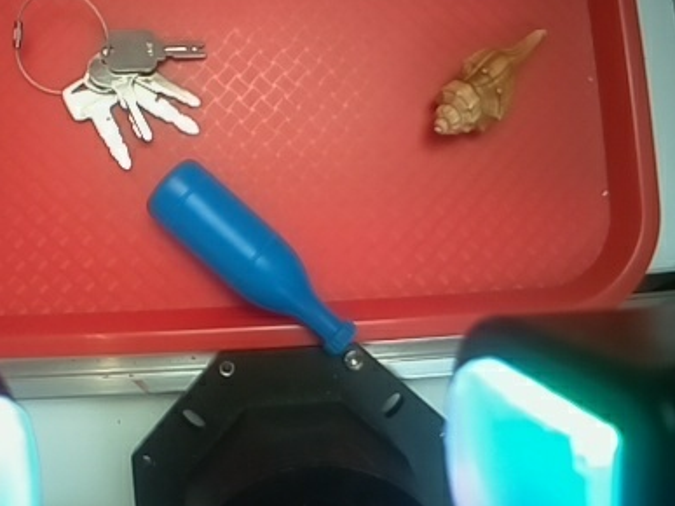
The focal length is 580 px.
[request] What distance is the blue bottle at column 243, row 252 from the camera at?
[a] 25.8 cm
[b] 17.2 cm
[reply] a
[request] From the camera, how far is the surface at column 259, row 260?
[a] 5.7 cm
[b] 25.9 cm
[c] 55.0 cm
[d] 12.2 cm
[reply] b
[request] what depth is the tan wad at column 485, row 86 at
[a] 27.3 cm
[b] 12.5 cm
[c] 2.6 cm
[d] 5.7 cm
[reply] a
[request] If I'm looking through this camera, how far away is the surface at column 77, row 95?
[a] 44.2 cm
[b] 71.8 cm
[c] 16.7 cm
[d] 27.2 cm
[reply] d
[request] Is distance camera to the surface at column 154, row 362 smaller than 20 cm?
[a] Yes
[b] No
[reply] b
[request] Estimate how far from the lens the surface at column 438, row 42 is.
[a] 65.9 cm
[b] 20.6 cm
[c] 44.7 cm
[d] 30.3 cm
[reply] d
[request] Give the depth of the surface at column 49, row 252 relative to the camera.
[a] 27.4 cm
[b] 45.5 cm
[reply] a
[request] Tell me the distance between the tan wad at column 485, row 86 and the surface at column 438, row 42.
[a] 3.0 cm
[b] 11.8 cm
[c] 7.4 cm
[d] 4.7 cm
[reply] d
